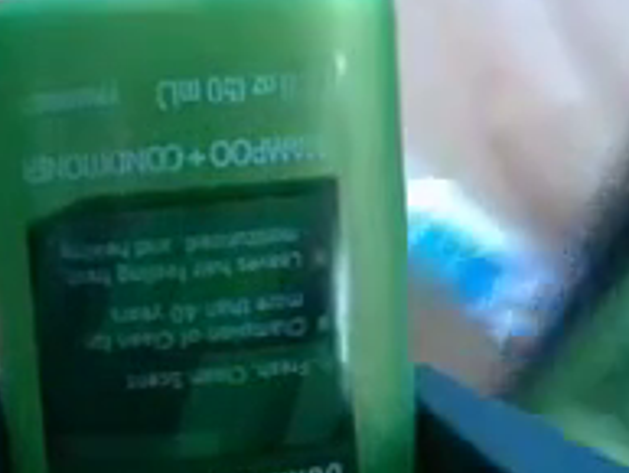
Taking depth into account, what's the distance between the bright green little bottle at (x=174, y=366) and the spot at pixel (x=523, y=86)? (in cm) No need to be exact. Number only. 27
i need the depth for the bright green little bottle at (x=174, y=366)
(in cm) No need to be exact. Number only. 8
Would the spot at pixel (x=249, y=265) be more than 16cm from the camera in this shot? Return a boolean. false
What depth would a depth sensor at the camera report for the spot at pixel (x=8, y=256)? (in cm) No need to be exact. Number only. 8
